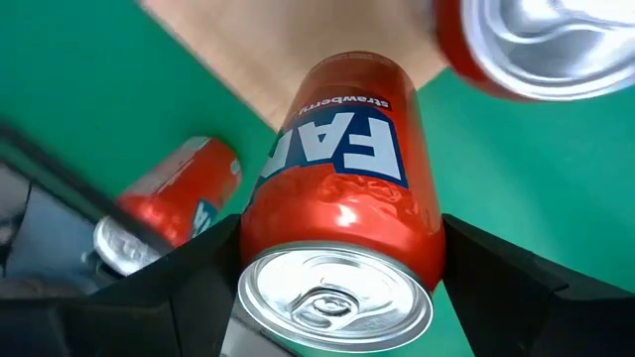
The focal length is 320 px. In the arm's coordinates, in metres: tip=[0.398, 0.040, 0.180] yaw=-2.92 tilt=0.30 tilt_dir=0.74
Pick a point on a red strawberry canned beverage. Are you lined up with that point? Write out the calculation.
Red strawberry canned beverage: pixel (337, 188)
Going straight down, the gripper lands at: (346, 231)
Error right in the image ≈ -0.001 m
Error up in the image ≈ 0.026 m
Image right, in the arm's axes = (cos(yaw), sin(yaw)) = (cos(-2.92), sin(-2.92)) = (-0.976, -0.220)
Image up, in the arm's axes = (-sin(yaw), cos(yaw)) = (0.220, -0.976)
Move = error right * image right + error up * image up = -0.001 * (-0.976, -0.220) + 0.026 * (0.220, -0.976) = (0.007, -0.025) m
Target = tip + move = (0.398, 0.040) + (0.007, -0.025) = (0.405, 0.015) m
Length of the move = sqrt(0.007^2 + (-0.025)^2) = 0.026 m
Lined up (within 0.02 m)? 0.026 >= 0.02, so no
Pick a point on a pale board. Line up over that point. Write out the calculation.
Pale board: pixel (327, 40)
Going straight down, the gripper lands at: (346, 231)
Error right in the image ≈ -0.038 m
Error up in the image ≈ 0.045 m
Image right, in the arm's axes = (cos(yaw), sin(yaw)) = (cos(-2.92), sin(-2.92)) = (-0.976, -0.220)
Image up, in the arm's axes = (-sin(yaw), cos(yaw)) = (0.220, -0.976)
Move = error right * image right + error up * image up = -0.038 * (-0.976, -0.220) + 0.045 * (0.220, -0.976) = (0.047, -0.036) m
Target = tip + move = (0.398, 0.040) + (0.047, -0.036) = (0.445, 0.004) m
Length of the move = sqrt(0.047^2 + (-0.036)^2) = 0.059 m
Already lined up (within 0.02 m)? 0.059 >= 0.02, so no
